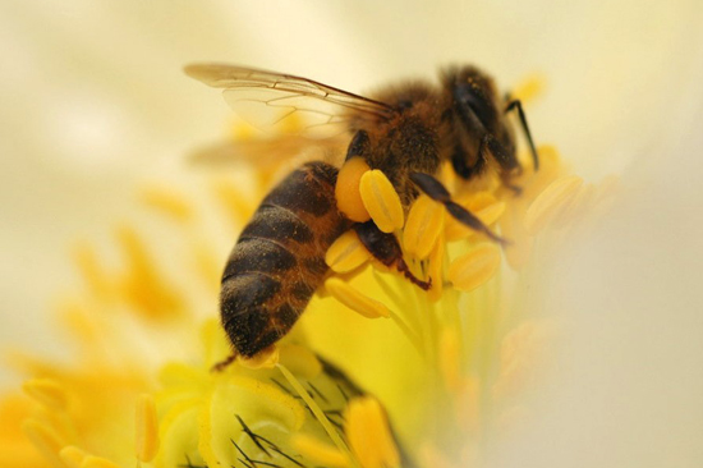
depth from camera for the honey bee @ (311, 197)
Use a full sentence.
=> The honey bee @ (311, 197) sits 0.066 metres from the camera.
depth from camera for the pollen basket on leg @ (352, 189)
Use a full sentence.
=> The pollen basket on leg @ (352, 189) sits 0.067 metres from the camera.
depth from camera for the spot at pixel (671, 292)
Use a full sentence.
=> The spot at pixel (671, 292) sits 0.056 metres from the camera.
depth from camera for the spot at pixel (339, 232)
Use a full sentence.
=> The spot at pixel (339, 232) sits 0.067 metres from the camera.
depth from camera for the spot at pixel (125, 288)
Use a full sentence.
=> The spot at pixel (125, 288) sits 0.084 metres from the camera.
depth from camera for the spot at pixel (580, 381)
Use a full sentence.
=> The spot at pixel (580, 381) sits 0.055 metres from the camera.
